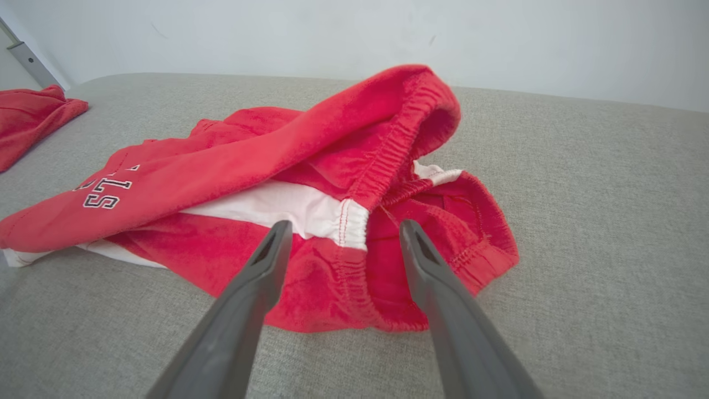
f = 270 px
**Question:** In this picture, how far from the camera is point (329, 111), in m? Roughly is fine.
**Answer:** 0.13 metres.

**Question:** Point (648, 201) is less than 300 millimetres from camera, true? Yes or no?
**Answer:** Yes.

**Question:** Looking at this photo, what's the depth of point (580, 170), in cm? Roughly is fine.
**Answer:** Maybe 19 centimetres.

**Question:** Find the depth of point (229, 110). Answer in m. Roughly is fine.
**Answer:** The camera is 0.29 metres from point (229, 110).

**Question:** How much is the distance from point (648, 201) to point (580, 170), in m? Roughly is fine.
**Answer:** Around 0.04 metres, point to point.

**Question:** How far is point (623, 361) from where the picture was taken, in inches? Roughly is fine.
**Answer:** The depth is 5 inches.

